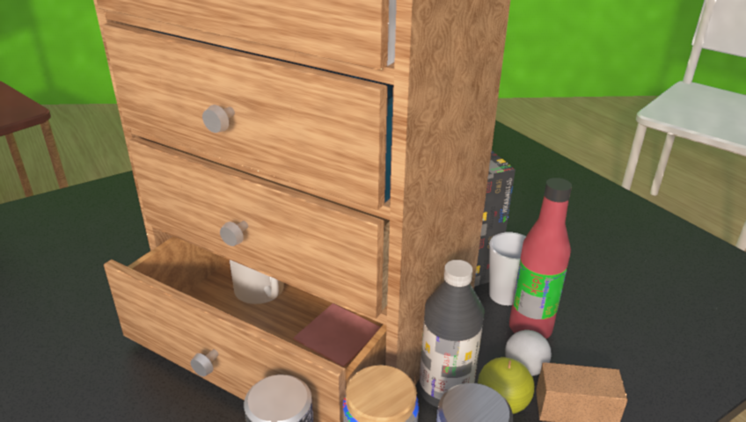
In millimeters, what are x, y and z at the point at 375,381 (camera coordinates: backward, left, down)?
(-617, -2, 168)

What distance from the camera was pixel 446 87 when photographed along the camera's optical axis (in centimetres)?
59.4

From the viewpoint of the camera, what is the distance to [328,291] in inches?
26.90

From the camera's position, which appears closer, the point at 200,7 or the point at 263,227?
the point at 200,7

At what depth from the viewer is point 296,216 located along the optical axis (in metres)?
0.653

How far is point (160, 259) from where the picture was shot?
83.7 centimetres

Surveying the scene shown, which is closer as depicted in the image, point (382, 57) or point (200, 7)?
point (382, 57)

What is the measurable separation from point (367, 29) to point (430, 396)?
17.86 inches

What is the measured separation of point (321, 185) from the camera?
24.09 inches

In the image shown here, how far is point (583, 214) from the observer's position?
3.670 ft

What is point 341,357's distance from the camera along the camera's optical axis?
0.798m

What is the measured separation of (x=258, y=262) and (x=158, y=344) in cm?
18.8

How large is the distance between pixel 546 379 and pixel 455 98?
0.349m

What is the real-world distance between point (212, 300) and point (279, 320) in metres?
0.108

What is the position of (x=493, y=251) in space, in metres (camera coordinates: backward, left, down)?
(-0.873, -0.169, 0.056)

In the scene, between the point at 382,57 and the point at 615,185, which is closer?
the point at 382,57

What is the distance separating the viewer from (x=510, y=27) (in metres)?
3.047

